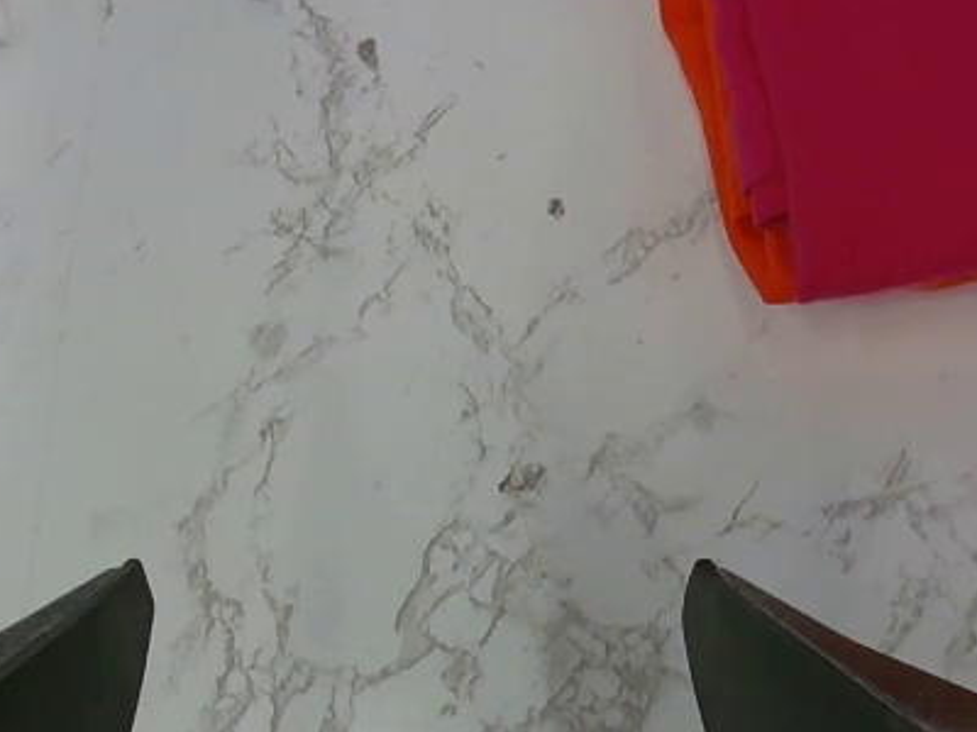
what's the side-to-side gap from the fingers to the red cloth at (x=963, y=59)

11.9 centimeters right.

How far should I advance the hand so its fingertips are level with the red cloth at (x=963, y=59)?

11.8 centimeters.

